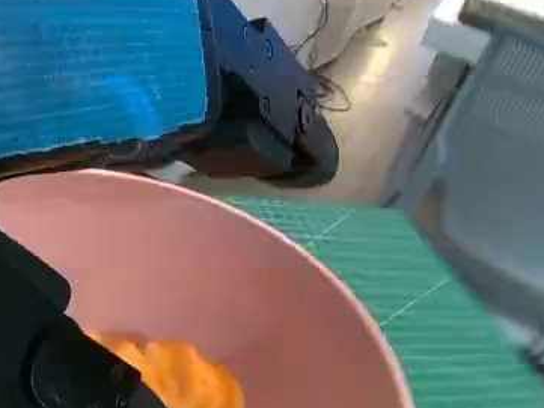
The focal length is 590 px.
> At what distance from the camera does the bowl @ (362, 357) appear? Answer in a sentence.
The bowl @ (362, 357) appears at a camera distance of 21.3 centimetres.
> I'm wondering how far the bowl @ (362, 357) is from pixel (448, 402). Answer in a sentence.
Measured point to point, pixel (448, 402) and the bowl @ (362, 357) are 14.5 centimetres apart.
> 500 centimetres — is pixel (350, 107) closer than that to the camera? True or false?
True.
